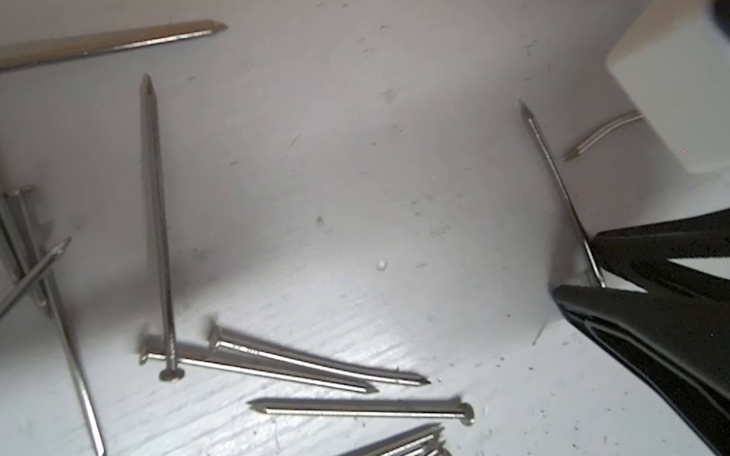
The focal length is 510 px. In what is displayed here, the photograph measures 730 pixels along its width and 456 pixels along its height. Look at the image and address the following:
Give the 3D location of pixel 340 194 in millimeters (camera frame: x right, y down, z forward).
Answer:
(-8, -9, 153)

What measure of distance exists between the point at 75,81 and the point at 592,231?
6.81 inches

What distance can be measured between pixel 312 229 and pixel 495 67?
0.250ft

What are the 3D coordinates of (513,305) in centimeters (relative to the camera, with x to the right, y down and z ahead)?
(4.8, 2.4, 18.6)

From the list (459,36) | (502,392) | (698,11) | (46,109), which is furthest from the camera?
(502,392)

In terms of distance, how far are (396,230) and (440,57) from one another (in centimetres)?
5.1

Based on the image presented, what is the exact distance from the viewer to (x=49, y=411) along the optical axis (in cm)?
12.3

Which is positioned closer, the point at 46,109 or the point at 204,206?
the point at 46,109

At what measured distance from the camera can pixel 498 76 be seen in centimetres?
17.2

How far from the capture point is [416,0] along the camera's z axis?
0.512 ft

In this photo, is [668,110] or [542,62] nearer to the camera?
[668,110]

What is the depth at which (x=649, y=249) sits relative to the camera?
0.180m

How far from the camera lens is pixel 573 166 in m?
0.190

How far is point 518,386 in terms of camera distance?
0.192 m

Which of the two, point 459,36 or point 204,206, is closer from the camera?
point 204,206

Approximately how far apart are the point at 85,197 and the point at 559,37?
15.4 cm

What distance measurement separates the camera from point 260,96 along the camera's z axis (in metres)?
0.138

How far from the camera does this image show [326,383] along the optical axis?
15.5 cm

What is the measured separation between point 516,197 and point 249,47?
0.325 ft

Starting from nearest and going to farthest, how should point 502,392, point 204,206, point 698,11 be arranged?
point 698,11
point 204,206
point 502,392

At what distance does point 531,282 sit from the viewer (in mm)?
189

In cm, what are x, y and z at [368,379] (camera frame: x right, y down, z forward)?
(0.0, 4.4, 16.4)

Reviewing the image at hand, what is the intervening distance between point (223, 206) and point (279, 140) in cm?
2.4
